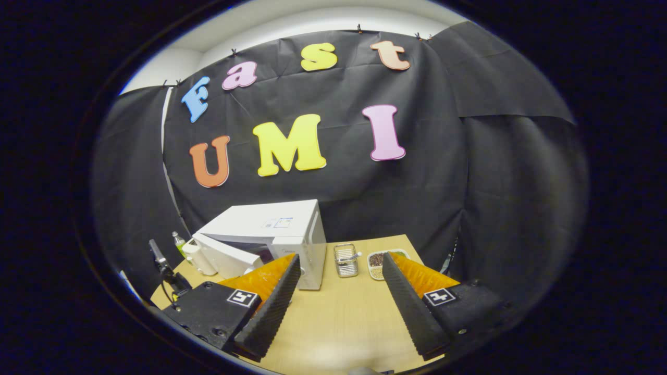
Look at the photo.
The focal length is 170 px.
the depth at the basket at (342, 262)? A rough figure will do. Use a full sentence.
The camera sees the basket at (342, 262) at a depth of 0.58 m.
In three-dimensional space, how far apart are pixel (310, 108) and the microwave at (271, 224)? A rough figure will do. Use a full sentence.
Pixel (310, 108) and the microwave at (271, 224) sit about 0.64 m from each other.
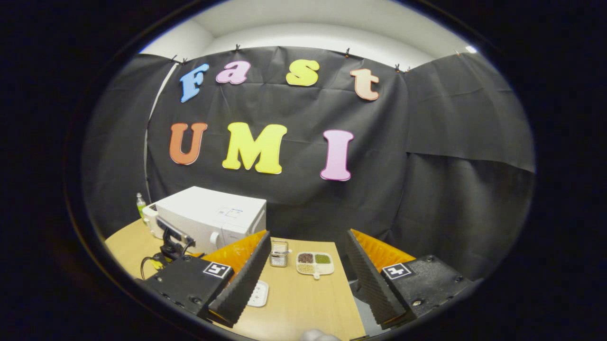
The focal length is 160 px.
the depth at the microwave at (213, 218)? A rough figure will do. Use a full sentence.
The camera sees the microwave at (213, 218) at a depth of 0.44 m.
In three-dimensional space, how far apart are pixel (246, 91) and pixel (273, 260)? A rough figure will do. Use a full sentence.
Pixel (246, 91) and pixel (273, 260) sit about 1.05 m from each other.
